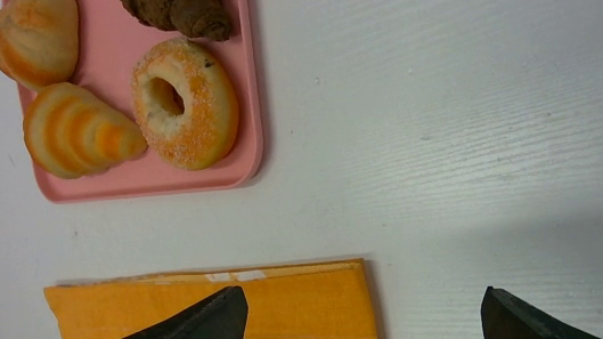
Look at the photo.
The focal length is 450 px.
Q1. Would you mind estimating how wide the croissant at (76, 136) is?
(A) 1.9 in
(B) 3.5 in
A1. (B)

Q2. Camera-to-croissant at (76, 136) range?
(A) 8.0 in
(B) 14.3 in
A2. (B)

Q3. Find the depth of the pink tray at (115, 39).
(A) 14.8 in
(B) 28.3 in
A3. (A)

